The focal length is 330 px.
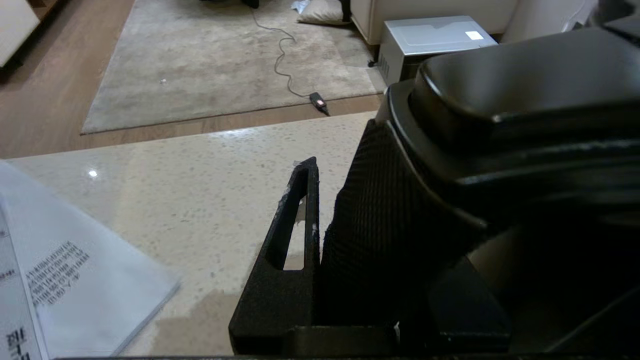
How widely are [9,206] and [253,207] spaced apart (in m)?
0.202

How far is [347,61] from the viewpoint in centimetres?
181.5

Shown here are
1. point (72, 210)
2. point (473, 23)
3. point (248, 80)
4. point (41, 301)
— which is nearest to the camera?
point (41, 301)

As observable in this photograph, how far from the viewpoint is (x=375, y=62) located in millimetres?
1802

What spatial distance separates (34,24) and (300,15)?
1.642 m

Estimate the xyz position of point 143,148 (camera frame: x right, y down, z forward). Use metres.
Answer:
(-0.174, -0.035, 0.314)

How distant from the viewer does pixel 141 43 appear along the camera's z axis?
2.078m

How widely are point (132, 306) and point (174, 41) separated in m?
2.264

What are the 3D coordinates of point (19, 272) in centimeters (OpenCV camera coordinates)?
(-21.6, 6.4, 23.0)

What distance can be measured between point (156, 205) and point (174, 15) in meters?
2.552

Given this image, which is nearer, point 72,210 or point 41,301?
point 41,301

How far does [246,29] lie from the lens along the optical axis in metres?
2.113

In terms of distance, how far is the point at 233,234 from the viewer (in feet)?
0.831

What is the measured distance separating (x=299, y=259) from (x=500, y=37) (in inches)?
78.37

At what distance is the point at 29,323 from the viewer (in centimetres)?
21.0

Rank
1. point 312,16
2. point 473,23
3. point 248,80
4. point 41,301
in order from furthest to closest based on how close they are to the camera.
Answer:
point 312,16
point 248,80
point 473,23
point 41,301

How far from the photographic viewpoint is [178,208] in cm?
26.9

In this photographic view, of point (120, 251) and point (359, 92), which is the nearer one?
point (120, 251)

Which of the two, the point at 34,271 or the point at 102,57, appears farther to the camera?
the point at 102,57

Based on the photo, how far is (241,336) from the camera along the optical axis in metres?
0.070

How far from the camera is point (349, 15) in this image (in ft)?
6.282

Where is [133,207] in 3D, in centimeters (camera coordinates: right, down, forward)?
(-15.8, 2.0, 27.0)

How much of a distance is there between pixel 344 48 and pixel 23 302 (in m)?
1.929
